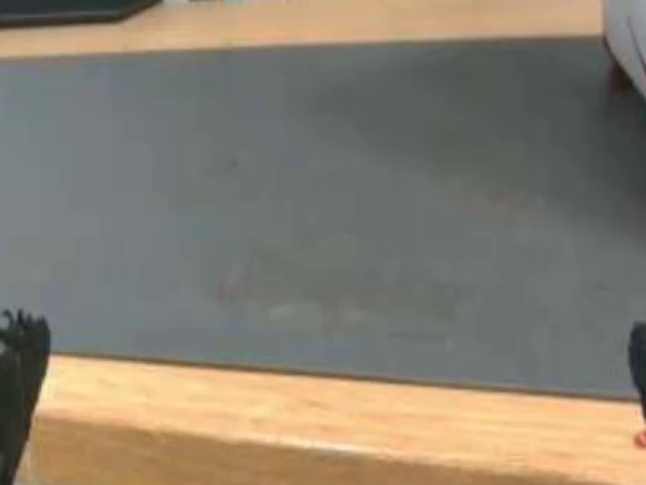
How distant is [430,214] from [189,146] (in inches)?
6.64

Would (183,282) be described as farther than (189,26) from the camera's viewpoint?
No

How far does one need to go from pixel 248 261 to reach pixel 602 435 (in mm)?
154

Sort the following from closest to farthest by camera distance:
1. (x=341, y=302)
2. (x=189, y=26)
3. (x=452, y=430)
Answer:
(x=452, y=430) → (x=341, y=302) → (x=189, y=26)

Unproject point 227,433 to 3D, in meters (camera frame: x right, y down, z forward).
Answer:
(-0.030, 0.045, 0.215)

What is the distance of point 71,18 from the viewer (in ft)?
2.543

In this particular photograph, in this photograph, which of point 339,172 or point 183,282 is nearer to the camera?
point 183,282

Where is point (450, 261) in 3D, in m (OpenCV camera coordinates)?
(0.051, 0.007, 0.288)

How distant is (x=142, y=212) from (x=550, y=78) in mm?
282

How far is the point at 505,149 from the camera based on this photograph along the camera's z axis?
15.02 inches

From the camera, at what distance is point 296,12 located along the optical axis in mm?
738

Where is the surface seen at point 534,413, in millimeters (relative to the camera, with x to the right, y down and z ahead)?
(63, 39, 210)

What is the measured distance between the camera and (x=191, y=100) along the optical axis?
1.668 feet

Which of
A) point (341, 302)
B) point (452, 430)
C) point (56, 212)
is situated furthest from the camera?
point (56, 212)

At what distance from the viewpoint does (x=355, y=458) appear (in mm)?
205

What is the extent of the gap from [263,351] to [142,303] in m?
0.062

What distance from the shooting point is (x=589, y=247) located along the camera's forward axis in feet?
0.945

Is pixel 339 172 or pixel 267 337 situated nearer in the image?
pixel 267 337

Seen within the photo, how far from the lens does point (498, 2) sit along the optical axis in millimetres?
714

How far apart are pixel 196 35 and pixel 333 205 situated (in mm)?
395

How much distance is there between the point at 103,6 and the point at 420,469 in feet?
2.193

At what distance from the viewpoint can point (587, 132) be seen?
1.293 feet

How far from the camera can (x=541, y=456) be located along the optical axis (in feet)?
0.643
